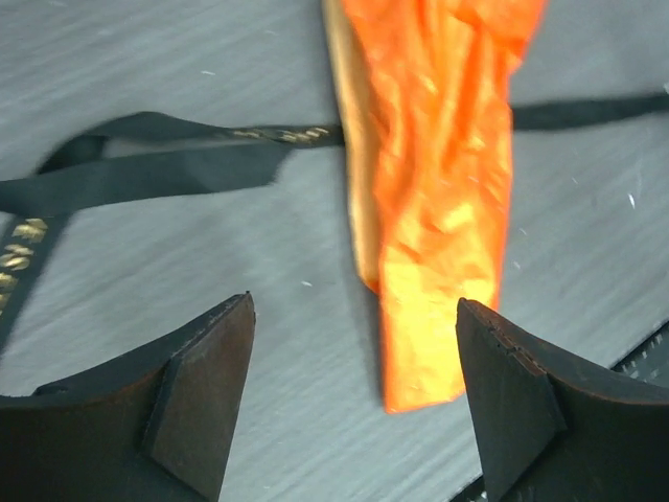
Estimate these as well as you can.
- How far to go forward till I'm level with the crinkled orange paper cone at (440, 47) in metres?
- about 0.152 m
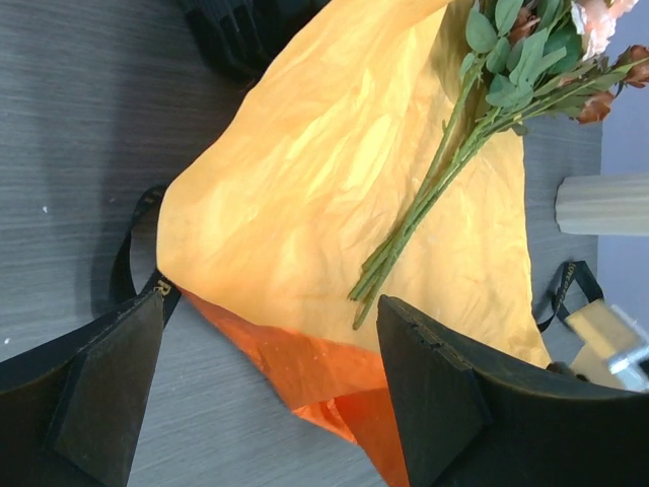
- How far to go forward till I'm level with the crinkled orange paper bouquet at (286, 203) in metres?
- about 0.120 m
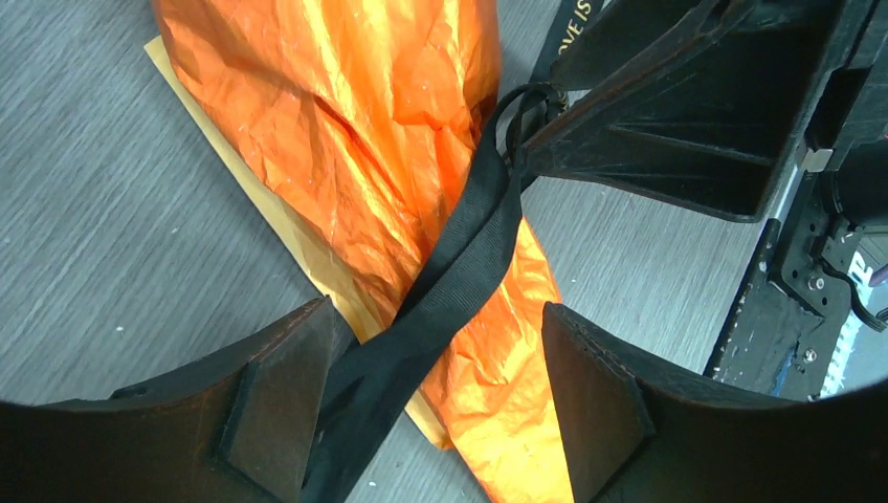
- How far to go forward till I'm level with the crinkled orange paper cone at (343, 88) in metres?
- about 0.054 m
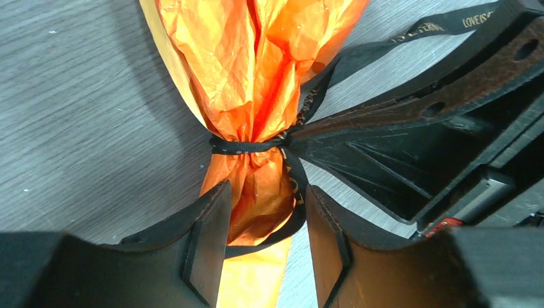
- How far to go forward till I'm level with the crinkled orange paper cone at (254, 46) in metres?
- about 0.048 m
